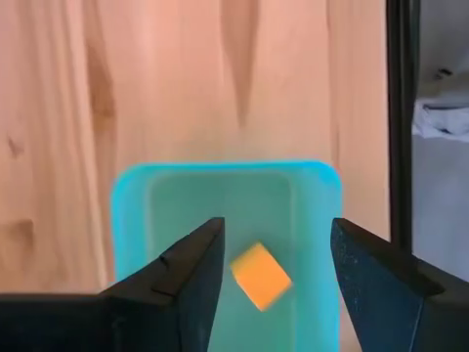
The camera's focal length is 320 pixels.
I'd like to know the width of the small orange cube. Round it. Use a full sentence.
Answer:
To fit around the small orange cube, the fingers should spread 4 centimetres.
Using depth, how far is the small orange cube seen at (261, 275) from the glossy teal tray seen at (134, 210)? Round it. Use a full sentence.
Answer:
The vector from the small orange cube to the glossy teal tray has a length of 10 centimetres.
